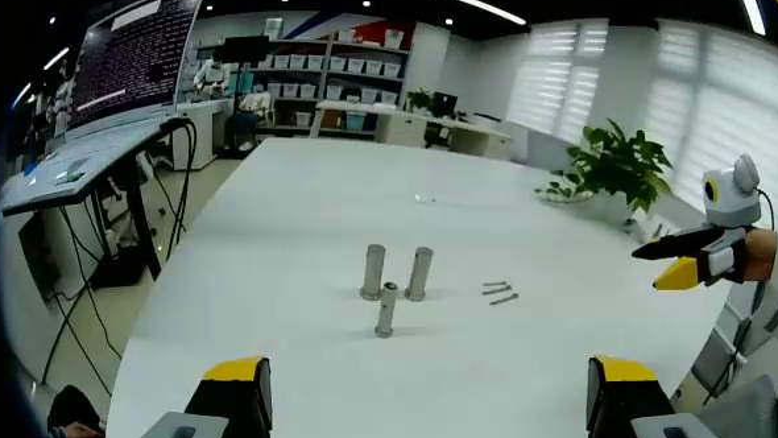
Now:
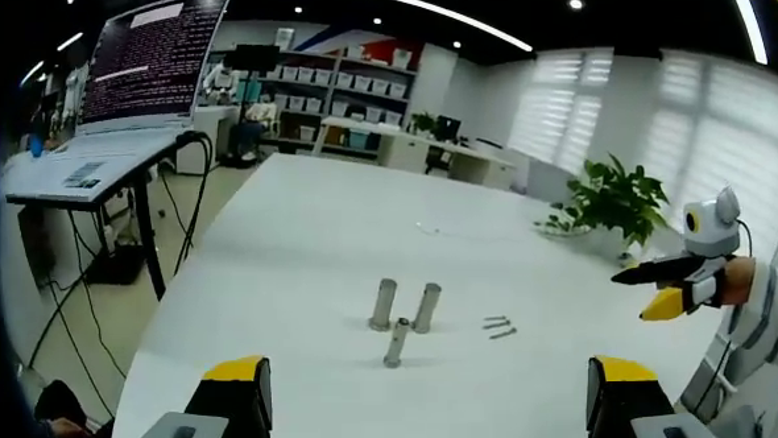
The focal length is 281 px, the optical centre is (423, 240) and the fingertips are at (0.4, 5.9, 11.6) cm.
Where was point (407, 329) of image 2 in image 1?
[397, 295]
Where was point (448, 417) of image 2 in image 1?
[443, 389]
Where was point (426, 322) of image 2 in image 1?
[420, 289]
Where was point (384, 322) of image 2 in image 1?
[375, 291]
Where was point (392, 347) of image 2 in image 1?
[382, 315]
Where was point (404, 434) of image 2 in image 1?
[395, 408]
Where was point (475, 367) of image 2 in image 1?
[472, 335]
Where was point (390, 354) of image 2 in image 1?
[381, 323]
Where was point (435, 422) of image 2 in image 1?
[429, 395]
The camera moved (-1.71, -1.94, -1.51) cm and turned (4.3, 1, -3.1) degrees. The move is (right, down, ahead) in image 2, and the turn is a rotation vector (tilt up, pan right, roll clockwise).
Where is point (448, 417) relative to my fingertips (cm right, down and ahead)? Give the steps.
In image 1: (443, 389)
Lens distortion: too large to triangulate
Estimated depth ≈ 23.6 cm
Right of the camera ≈ 2.5 cm
Down from the camera ≈ 17.4 cm
From the fingertips = (right, down, depth) − fingertips = (2.5, 17.4, 23.6) − (0.4, 5.9, 11.6) = (2.1, 11.5, 12.0) cm
Is that point where the fingertips would close? no
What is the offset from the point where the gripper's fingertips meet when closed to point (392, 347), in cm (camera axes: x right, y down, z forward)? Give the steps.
In image 1: (382, 315)
Lens distortion: small
With the camera's turn undone = (382, 315) rotated by (-4.3, -1, 3.1) degrees = (371, 336)
Shift in x = 371 − 392 = -21 px
Pixels from centre = 371 − 423 = -52 px
Depth = (focal length × move right − pixels from centre × move ahead) / shift = (281 × (-1.71) − (-52) × (-1.51)) / (-21) = (-480.51 − 78.52) / (-21) = -559.03 / (-21) = 26.6 cm
Right of the camera ≈ -3.2 cm
Down from the camera ≈ 10.8 cm
From the fingertips = (right, down, depth) − fingertips = (-3.2, 10.8, 26.6) − (0.4, 5.9, 11.6) = (-3.6, 4.9, 15.0) cm
Is that point where the fingertips would close? no
